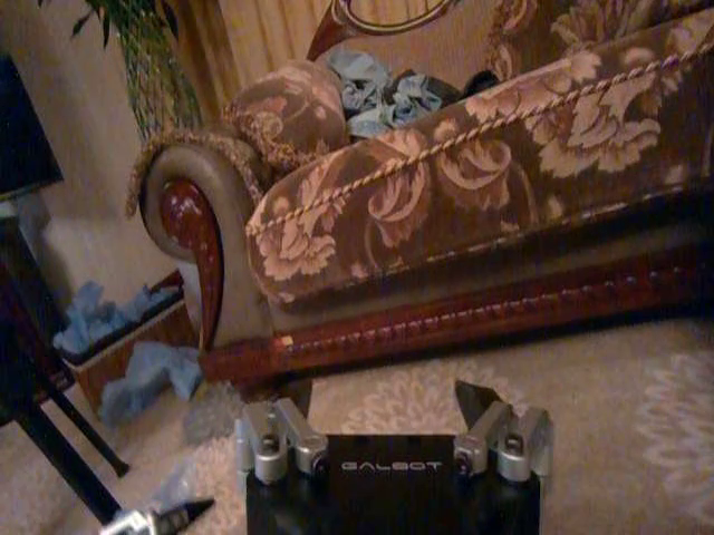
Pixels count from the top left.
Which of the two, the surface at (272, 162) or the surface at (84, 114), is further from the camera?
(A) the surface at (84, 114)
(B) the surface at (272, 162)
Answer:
(A)
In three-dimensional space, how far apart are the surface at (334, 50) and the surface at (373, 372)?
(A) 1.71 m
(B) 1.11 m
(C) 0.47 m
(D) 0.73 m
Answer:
(B)
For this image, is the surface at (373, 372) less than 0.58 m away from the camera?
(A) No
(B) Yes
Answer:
(A)
